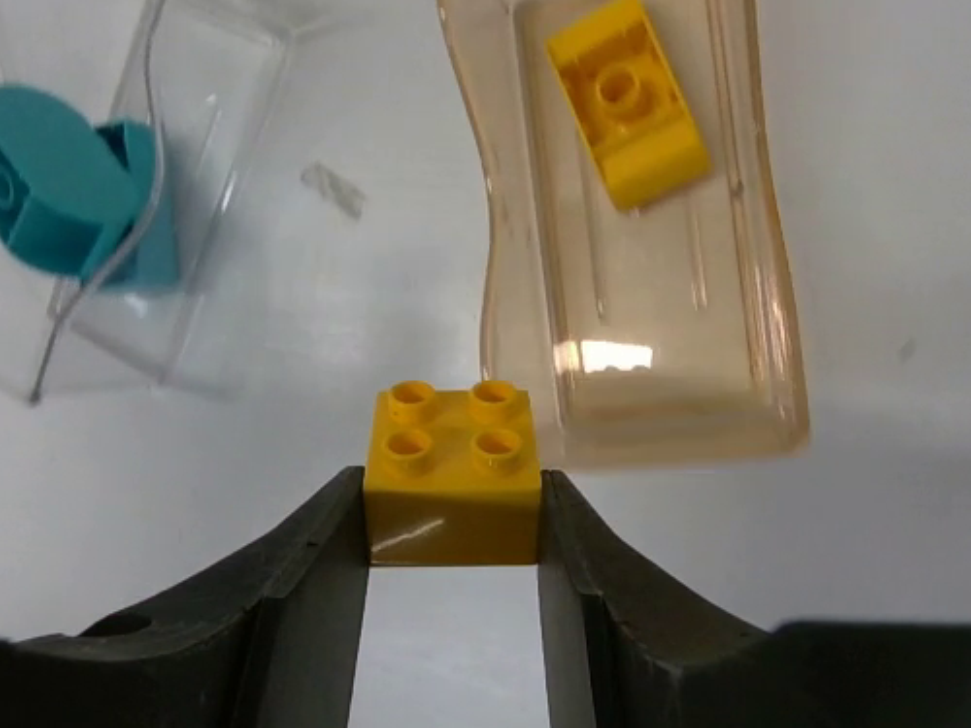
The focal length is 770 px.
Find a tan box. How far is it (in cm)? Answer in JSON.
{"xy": [661, 375], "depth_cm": 25.2}
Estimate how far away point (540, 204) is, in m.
0.263
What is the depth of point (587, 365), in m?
0.260
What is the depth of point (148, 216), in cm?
26.8
